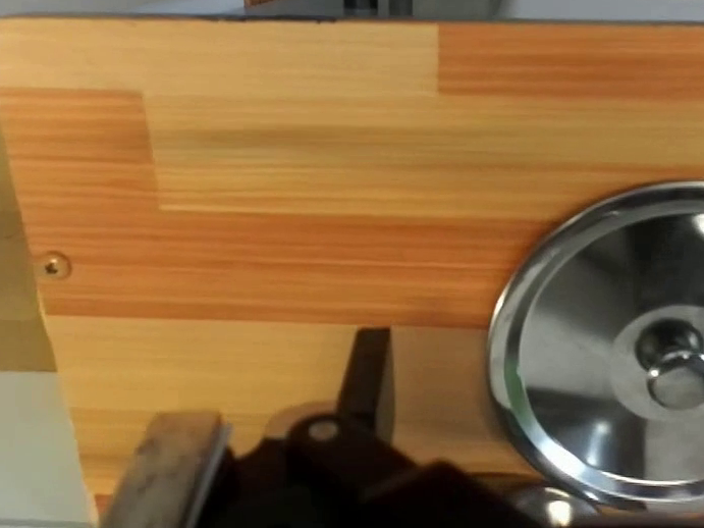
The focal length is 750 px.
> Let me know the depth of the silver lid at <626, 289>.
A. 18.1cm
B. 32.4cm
A
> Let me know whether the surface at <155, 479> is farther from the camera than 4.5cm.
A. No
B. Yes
B
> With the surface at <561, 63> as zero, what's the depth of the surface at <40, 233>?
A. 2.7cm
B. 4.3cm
B
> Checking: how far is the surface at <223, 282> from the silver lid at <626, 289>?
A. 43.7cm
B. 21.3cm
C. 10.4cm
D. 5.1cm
C
